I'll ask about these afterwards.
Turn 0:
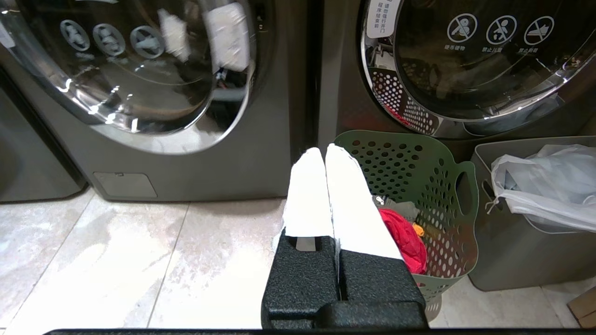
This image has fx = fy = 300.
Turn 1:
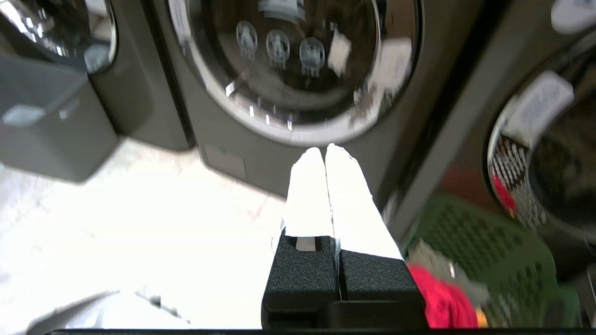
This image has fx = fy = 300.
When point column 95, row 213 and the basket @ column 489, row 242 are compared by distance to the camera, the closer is the basket @ column 489, row 242.
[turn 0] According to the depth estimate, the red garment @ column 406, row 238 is seventy-four centimetres from the camera.
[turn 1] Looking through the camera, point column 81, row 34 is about eighty-seven centimetres away.
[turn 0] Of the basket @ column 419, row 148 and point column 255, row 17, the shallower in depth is point column 255, row 17.
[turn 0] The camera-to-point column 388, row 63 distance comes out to sixty-five centimetres.
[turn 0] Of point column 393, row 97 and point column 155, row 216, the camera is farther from point column 155, row 216.
